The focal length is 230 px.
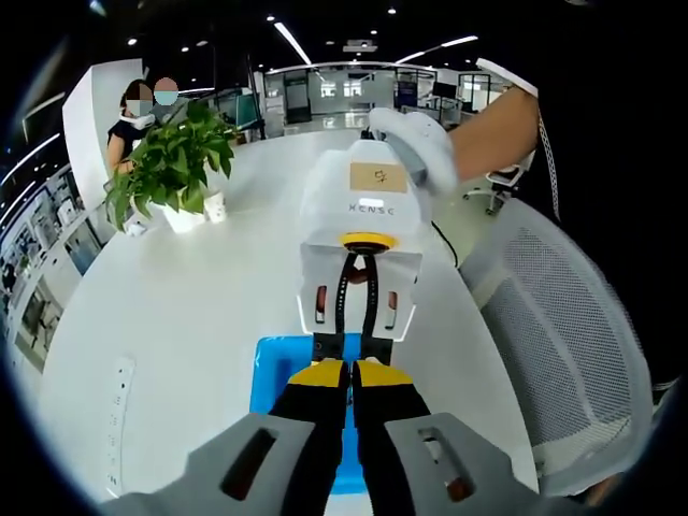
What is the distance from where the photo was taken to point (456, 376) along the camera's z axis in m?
0.226

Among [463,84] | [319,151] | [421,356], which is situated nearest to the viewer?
[421,356]

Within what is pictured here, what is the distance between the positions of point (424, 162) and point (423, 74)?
6.073 m

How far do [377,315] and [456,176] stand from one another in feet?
0.335

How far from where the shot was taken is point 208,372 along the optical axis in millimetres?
236

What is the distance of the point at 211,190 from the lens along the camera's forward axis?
488mm

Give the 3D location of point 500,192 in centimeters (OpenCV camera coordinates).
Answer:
(156.3, -65.9, 184.5)

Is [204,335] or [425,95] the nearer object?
[204,335]

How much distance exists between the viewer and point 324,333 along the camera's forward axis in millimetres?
150

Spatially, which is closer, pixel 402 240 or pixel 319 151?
pixel 402 240

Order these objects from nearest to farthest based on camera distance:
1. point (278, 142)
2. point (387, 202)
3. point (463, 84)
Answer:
point (387, 202)
point (278, 142)
point (463, 84)

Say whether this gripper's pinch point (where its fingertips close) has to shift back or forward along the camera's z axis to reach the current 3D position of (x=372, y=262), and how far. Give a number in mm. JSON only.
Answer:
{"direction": "forward", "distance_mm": 41}

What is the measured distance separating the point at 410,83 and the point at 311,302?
5.960 m

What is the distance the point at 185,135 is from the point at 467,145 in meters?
0.558

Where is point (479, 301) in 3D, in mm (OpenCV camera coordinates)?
(234, 77, 342)

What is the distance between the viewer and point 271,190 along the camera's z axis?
64.9 cm

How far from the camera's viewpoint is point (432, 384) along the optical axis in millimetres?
224

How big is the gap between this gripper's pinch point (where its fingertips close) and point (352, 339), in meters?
0.116

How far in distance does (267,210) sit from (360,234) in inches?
20.25

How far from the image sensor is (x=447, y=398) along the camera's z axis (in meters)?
0.207

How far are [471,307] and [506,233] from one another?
13.0 cm

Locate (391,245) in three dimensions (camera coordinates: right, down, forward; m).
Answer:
(0.022, -0.006, 0.108)

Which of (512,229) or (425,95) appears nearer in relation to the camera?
(512,229)

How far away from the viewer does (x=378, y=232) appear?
3.84 inches

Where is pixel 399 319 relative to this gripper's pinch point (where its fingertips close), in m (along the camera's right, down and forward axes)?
(0.033, -0.015, 0.035)

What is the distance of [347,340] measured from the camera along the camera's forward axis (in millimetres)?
231

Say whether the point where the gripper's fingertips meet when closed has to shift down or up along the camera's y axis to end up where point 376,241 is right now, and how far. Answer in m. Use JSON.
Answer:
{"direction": "up", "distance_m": 0.066}
